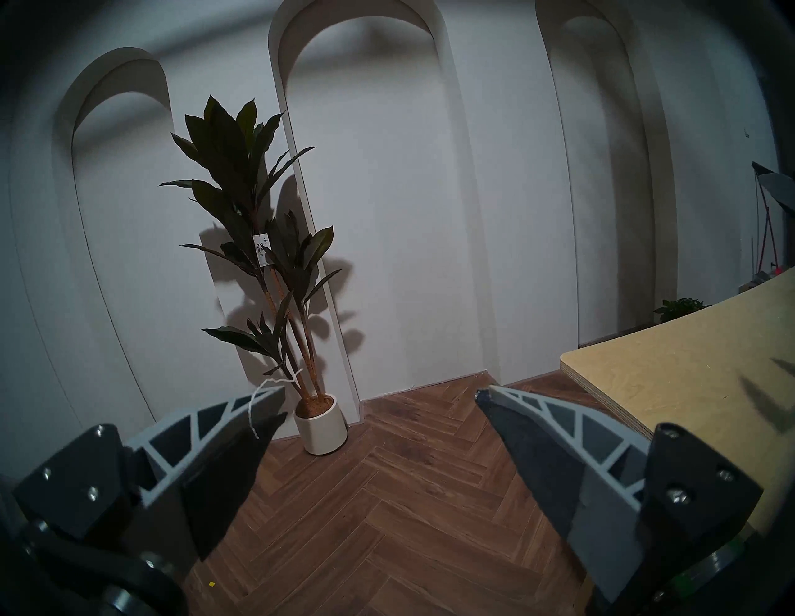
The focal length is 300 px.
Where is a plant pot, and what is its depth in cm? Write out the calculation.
Pixel: (324, 433)
Opposite edges: (300, 434), (343, 417)
Apparent size = sqrt((343 - 300)**2 + (434 - 417)**2) = 46 px
Physical size ~ 21.4 cm
Depth = focal length * physical size / apparent size = 300 * 21.4 / 46 = 139.6 cm
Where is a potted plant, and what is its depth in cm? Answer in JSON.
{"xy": [269, 249], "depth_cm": 119.3}
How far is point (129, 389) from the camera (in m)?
1.533
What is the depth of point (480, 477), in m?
1.093
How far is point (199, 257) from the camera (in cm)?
147.3
